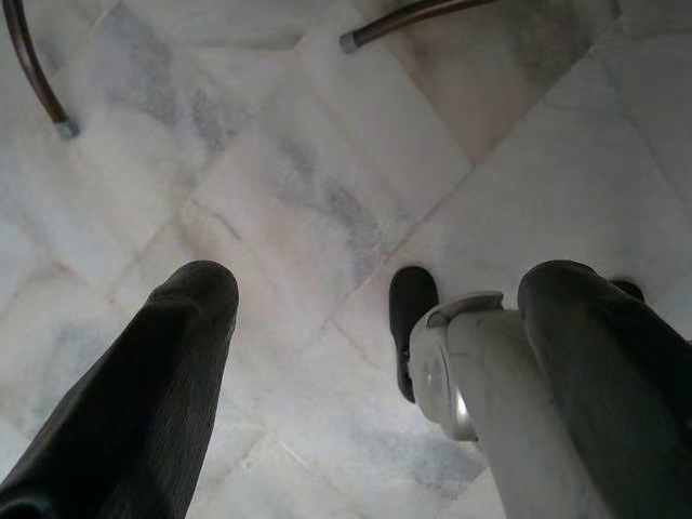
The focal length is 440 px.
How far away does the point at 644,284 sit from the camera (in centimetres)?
58.0

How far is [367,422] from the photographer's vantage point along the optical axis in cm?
60.4

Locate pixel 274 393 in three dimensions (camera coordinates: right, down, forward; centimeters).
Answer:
(-10.6, 19.0, 60.8)

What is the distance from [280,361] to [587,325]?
0.563m

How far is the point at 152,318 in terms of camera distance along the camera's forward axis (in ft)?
0.240

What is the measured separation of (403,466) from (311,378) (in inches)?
6.97

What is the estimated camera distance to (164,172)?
599mm

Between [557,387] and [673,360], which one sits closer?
[673,360]

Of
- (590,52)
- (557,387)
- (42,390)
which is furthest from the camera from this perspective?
(42,390)

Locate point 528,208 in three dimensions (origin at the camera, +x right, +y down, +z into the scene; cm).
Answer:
(23.6, -6.4, 58.0)

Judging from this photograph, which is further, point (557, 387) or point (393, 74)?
point (393, 74)

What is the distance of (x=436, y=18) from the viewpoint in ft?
1.874

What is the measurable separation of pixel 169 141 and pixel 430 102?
0.358 metres

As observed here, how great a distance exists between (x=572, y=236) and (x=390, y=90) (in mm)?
310

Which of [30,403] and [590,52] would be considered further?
[30,403]

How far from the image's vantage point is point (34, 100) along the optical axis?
59.7 cm

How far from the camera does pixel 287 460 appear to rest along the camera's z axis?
61.1 cm

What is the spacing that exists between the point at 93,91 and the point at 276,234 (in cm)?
31.7

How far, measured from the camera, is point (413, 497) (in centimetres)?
60.7

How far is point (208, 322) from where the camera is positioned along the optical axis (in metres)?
0.079

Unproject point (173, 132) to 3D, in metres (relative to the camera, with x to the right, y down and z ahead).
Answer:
(-0.242, -0.169, 0.595)

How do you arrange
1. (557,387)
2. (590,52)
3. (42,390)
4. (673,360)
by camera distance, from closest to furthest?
(673,360), (557,387), (590,52), (42,390)

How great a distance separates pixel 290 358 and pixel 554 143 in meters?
0.456
